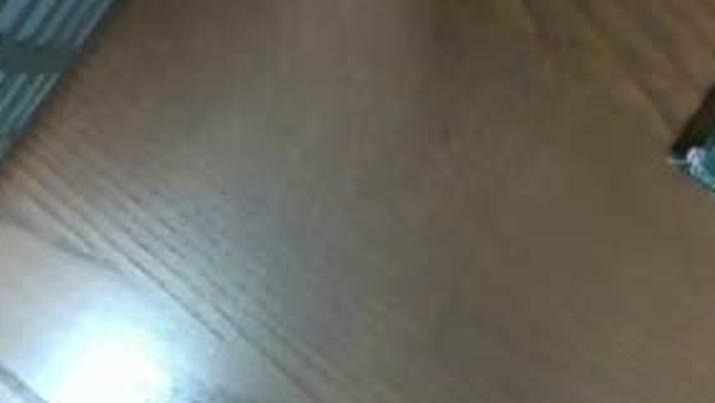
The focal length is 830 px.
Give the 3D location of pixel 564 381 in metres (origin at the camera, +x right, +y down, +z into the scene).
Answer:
(0.090, 0.079, 0.357)

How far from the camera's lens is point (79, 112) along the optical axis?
339mm

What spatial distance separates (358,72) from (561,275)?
0.122 m

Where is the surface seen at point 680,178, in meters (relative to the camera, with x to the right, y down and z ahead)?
(0.137, -0.009, 0.353)

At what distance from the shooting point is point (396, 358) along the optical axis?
35.2 cm

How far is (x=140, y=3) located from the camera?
13.29 inches

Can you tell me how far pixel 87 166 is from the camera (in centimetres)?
34.1

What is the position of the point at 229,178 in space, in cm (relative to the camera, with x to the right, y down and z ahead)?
(-5.3, -0.9, 34.4)

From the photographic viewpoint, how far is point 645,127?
1.150 feet

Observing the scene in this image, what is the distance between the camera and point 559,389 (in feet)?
1.170

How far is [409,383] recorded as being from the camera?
35.3 centimetres

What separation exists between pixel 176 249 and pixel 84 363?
0.208ft

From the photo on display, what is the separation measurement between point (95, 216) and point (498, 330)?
17.7 cm

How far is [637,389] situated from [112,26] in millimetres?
271

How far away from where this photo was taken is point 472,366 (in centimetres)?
35.4

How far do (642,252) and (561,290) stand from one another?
0.038 m

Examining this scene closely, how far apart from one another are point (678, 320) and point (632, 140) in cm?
8.1

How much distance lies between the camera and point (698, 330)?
358 mm
